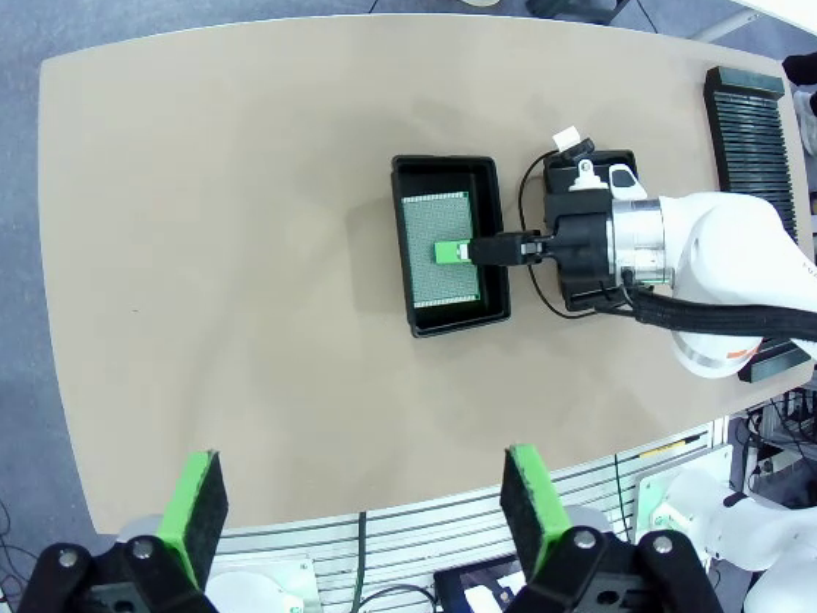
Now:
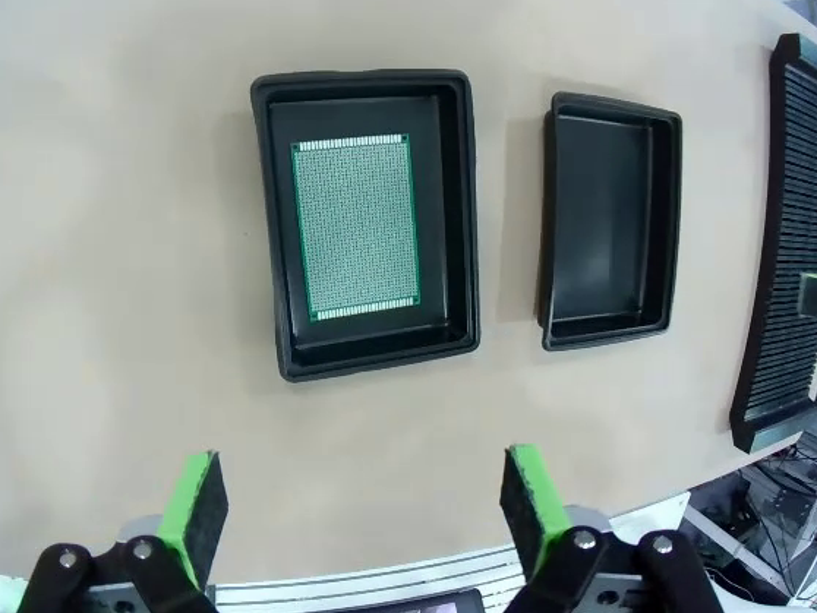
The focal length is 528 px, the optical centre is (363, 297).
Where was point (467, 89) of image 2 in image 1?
[493, 166]
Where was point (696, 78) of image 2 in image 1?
[643, 121]
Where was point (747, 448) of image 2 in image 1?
[748, 378]
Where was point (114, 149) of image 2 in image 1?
[299, 218]
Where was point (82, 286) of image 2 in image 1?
[285, 299]
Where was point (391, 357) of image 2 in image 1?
[473, 321]
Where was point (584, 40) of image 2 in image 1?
[560, 116]
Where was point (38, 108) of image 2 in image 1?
[248, 197]
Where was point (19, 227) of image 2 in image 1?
[242, 267]
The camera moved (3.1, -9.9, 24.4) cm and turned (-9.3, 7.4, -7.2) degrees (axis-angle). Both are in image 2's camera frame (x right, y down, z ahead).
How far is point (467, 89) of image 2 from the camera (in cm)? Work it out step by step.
Same point in image 1: (493, 166)
Lens distortion: too large to triangulate
Estimated depth ≈ 31.6 cm
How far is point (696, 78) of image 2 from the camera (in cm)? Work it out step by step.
Same point in image 1: (643, 121)
Lens distortion: too large to triangulate
Estimated depth ≈ 39.3 cm
